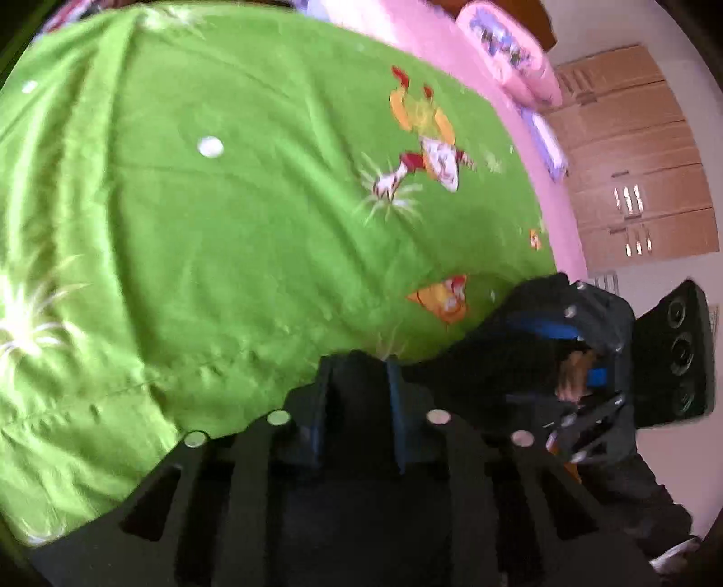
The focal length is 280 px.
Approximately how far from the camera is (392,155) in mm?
179

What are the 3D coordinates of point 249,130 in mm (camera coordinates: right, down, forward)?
(-57, -86, 116)

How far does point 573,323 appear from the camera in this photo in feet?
0.453

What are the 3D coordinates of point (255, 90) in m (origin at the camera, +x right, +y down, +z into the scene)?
(-0.060, -0.119, 0.119)

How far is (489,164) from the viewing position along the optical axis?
29.4 cm

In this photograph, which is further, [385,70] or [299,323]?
[385,70]

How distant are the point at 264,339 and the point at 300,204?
2.65 inches

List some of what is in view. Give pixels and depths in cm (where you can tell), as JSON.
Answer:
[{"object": "wooden wardrobe", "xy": [642, 172]}, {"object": "black pants", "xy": [475, 361]}, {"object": "green sheet", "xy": [226, 226], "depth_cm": 10.7}]

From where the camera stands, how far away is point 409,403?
89mm

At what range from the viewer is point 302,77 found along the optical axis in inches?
5.46

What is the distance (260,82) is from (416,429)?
0.623 ft

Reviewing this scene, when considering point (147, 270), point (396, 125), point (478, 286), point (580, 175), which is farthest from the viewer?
point (580, 175)

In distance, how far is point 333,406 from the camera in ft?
0.329

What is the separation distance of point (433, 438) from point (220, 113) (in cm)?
16.9

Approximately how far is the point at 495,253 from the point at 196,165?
26.1 centimetres

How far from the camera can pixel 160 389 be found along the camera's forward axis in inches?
3.23

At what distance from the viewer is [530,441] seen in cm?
6.3

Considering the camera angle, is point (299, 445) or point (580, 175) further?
point (580, 175)
